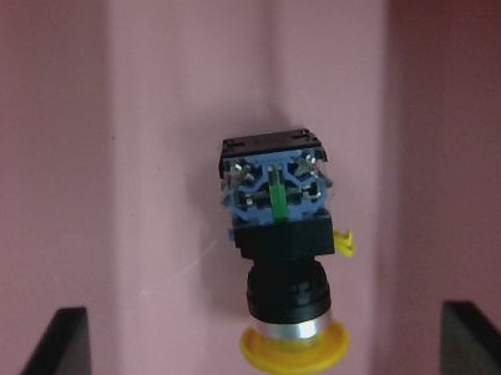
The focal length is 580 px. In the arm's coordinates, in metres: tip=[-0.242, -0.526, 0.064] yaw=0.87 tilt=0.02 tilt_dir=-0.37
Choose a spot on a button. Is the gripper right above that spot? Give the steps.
Button: at (277, 246)
Going straight down, the gripper lands at: (254, 269)
Offset right in the picture ≈ 0.007 m
Offset up in the picture ≈ 0.010 m
Picture right, in the arm's axes = (cos(yaw), sin(yaw)) = (cos(0.87), sin(0.87)) = (0.645, 0.764)
Picture up, in the arm's axes = (-sin(yaw), cos(yaw)) = (-0.764, 0.645)
Move = offset right × picture right + offset up × picture up = 0.007 × (0.645, 0.764) + 0.010 × (-0.764, 0.645) = (-0.003, 0.012) m
New position = tip + move = (-0.242, -0.526) + (-0.003, 0.012) = (-0.245, -0.514) m
Length of the move = √((-0.003)² + 0.012²) = 0.012 m
Lined up (within 0.02 m)? 0.012 < 0.02, so yes
